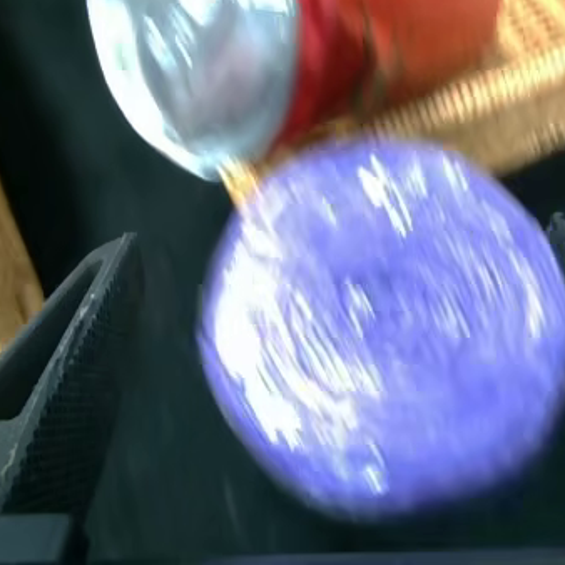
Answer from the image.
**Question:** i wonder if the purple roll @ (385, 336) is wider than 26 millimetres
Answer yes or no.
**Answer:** yes

